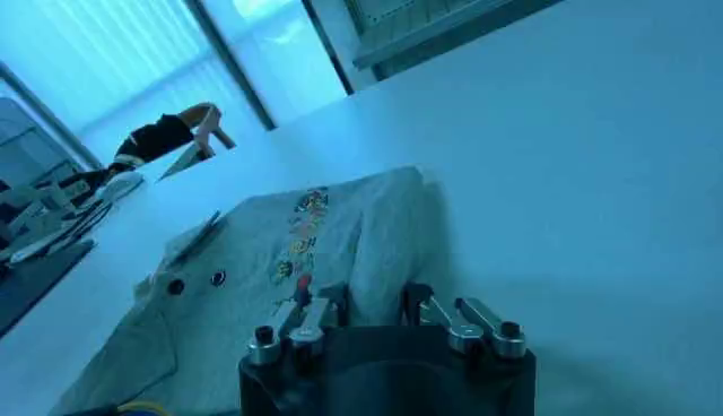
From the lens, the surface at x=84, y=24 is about 1.59 meters away.
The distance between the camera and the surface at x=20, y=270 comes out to 0.62 meters.
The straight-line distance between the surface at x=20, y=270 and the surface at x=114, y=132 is 1.35 meters.
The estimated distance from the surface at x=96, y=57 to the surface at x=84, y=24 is 0.13 meters.
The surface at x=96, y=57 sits 1.63 meters from the camera.
